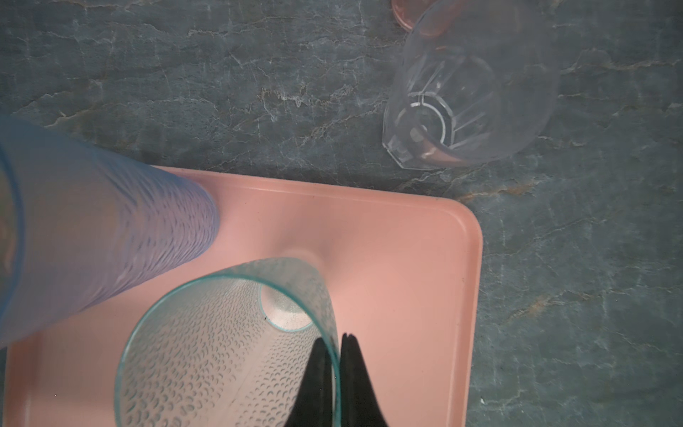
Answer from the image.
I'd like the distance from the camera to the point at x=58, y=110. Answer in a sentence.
That's 20.8cm.

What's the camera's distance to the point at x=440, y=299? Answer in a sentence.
Its depth is about 20.9cm.

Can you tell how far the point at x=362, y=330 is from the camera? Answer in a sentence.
Its depth is about 20.9cm.

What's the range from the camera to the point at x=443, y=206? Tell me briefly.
About 20.5cm from the camera.

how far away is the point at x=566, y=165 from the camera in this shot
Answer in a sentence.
It's about 21.4cm away.

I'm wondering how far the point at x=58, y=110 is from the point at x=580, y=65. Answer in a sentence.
The distance is about 46.3cm.

